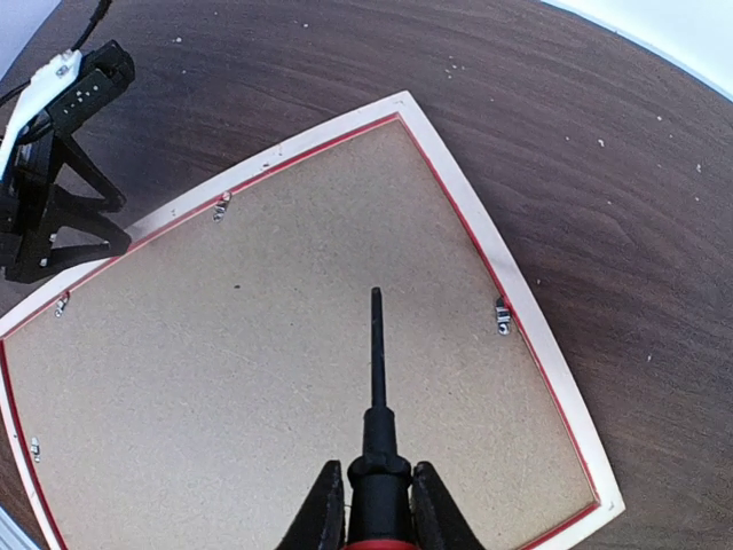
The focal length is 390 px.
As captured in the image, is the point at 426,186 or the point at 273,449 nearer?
the point at 273,449

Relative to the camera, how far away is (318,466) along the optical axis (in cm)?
21.8

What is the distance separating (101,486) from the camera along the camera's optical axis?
21.7cm

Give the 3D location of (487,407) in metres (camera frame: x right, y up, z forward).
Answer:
(0.071, -0.083, 0.222)

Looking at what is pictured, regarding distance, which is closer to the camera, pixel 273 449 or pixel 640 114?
pixel 273 449

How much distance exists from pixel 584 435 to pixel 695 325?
135 millimetres

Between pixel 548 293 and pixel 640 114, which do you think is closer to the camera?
pixel 548 293

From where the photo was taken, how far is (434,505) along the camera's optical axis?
64 mm

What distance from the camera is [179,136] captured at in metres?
0.29

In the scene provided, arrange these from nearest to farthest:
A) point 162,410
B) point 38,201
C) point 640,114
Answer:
point 38,201, point 162,410, point 640,114

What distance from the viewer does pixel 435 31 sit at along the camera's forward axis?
0.30 meters

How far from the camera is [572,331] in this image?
9.36 inches

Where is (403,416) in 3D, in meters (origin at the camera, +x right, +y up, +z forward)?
(0.019, -0.087, 0.223)

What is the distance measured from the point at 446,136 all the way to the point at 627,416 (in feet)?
0.80

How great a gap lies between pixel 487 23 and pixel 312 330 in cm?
31.2

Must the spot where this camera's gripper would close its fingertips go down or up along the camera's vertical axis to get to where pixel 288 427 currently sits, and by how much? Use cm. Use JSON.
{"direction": "down", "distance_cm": 4.2}

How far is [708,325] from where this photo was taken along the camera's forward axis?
0.23 m

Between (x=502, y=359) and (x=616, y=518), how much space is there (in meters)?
0.16

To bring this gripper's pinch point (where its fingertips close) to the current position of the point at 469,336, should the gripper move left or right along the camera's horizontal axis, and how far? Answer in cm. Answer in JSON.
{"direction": "right", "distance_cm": 5.8}

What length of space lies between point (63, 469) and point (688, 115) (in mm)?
656

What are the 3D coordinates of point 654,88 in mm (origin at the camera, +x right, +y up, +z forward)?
(278, 181, 282)

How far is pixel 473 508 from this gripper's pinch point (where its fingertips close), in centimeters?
16.1

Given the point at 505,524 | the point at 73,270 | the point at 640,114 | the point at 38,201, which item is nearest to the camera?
the point at 38,201

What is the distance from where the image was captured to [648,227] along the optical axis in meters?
0.25

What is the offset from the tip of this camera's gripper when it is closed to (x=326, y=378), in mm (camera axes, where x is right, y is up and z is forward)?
(-29, -10, 138)

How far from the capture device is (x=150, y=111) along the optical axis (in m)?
0.30

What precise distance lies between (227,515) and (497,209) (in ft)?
0.92
